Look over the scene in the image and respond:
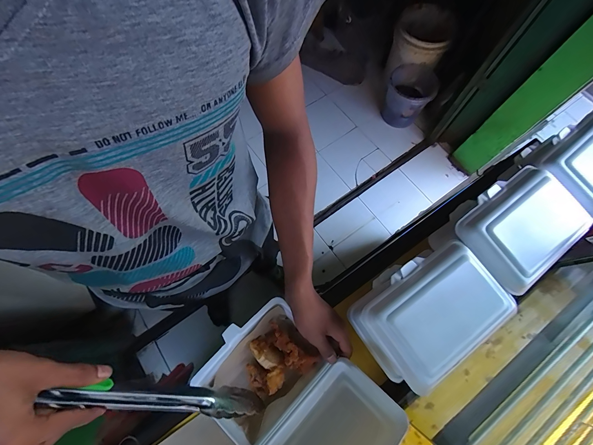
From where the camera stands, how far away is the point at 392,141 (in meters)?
1.51

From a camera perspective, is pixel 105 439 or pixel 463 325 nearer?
pixel 463 325

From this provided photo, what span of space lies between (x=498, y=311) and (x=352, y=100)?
5.004ft

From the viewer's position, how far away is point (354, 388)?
39.5cm

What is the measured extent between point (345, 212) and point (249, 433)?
1.16m

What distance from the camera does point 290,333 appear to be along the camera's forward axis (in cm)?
44.0

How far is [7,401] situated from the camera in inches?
8.23

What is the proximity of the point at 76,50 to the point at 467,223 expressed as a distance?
45.4 centimetres

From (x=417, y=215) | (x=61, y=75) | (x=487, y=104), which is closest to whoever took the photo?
(x=61, y=75)

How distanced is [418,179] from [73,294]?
1.61 meters

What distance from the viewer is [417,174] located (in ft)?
4.86

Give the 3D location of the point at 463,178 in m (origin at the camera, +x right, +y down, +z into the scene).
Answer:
(0.891, -0.237, 1.484)

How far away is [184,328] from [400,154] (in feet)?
4.52

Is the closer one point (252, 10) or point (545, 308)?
point (252, 10)

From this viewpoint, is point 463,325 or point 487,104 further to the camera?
point 487,104

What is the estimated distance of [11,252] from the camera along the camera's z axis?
200mm

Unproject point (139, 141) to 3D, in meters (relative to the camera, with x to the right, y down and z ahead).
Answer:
(-0.100, -0.051, 0.177)

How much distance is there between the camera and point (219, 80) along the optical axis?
0.18 meters

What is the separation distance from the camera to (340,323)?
0.41 metres

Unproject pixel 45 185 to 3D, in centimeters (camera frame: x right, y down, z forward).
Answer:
(-15.3, -2.3, 16.9)

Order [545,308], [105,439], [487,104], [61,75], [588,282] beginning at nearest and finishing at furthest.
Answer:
[61,75] < [588,282] < [105,439] < [545,308] < [487,104]

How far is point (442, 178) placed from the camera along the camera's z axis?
1.49m

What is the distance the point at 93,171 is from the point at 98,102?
4.8 centimetres
